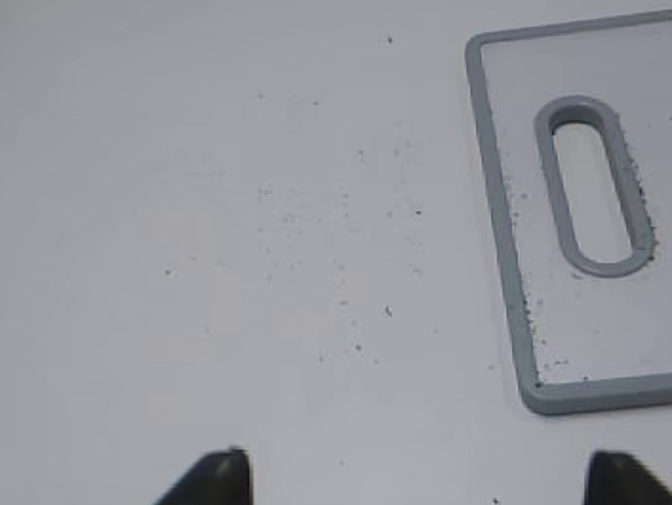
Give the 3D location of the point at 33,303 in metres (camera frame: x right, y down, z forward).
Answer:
(-0.137, 0.024, 0.438)

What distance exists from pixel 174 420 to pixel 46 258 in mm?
117

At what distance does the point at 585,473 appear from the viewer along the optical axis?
344 mm

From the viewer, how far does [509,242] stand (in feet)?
1.351

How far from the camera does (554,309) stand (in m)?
0.385

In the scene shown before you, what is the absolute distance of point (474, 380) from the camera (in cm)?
37.9

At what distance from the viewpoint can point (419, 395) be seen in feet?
1.240

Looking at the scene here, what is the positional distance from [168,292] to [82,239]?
59 mm

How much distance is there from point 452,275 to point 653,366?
9.6cm

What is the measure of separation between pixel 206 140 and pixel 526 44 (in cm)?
17.4

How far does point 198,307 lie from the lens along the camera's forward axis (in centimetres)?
42.2

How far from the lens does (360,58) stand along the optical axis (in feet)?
1.677

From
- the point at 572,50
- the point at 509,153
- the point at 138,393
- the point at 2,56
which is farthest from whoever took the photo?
the point at 2,56

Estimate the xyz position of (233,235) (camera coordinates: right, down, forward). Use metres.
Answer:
(-0.048, -0.008, 0.446)

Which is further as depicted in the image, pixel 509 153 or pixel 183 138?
pixel 183 138

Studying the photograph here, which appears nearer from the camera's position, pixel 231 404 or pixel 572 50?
pixel 231 404

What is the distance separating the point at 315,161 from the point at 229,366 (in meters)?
0.121

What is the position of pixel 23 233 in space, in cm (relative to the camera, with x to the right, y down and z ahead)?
(-15.1, -0.9, 46.7)

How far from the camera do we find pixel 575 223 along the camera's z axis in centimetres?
41.5

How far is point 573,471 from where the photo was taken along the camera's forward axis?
347mm

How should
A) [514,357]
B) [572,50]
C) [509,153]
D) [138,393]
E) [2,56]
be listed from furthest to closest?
[2,56]
[572,50]
[509,153]
[138,393]
[514,357]

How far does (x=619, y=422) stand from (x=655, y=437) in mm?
15

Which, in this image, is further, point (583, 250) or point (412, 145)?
point (412, 145)
